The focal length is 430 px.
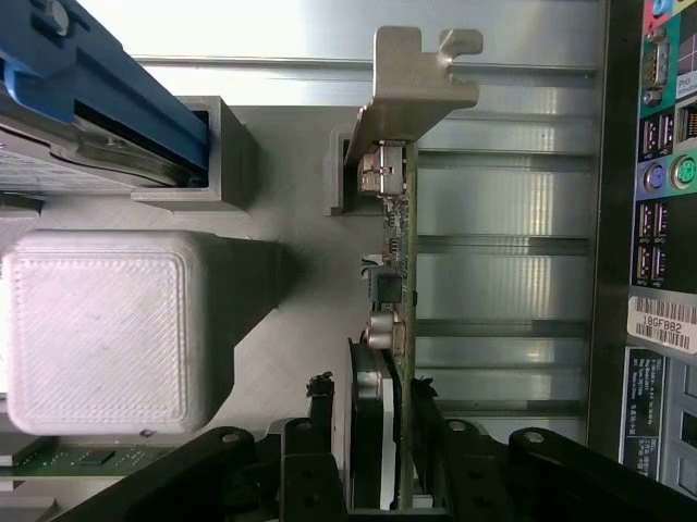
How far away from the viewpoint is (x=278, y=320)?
0.650 ft

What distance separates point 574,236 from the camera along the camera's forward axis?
0.201 metres

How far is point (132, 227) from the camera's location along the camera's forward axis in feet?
0.637

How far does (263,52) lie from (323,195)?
2.83 inches

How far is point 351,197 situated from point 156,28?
12.2 centimetres

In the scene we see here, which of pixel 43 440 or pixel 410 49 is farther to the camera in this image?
pixel 43 440

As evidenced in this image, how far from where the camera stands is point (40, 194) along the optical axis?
0.183 meters

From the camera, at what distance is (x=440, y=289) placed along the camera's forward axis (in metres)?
0.203

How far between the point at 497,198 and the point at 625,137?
58 millimetres

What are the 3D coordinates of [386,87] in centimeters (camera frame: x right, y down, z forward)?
(0.7, -3.1, 7.5)

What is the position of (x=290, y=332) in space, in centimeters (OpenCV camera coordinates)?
(-2.6, 3.0, 19.8)

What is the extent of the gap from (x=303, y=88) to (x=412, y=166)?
10.4 cm

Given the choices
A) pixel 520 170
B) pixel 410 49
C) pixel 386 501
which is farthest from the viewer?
pixel 520 170

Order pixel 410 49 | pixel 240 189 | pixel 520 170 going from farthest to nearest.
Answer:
pixel 520 170
pixel 240 189
pixel 410 49

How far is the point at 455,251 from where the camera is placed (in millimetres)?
202

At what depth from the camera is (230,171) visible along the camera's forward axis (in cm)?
16.6

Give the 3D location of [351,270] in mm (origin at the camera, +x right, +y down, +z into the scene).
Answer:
(2, 2, 197)

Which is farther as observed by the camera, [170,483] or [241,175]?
[241,175]

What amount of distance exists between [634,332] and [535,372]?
4.6 cm

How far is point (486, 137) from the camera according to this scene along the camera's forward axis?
19.8cm

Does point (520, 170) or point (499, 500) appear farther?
point (520, 170)

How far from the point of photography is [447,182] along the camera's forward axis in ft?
0.655

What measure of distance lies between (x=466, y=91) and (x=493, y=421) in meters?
0.175
